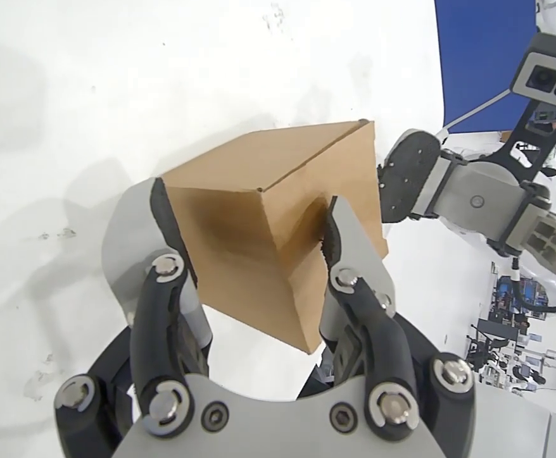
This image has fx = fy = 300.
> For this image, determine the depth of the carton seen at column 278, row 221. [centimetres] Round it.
11 centimetres
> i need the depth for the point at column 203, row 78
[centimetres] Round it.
17 centimetres
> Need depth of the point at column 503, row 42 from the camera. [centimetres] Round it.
82 centimetres
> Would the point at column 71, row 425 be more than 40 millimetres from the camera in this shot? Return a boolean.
true
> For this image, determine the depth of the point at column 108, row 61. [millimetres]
130 millimetres
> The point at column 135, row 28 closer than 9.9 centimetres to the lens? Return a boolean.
false
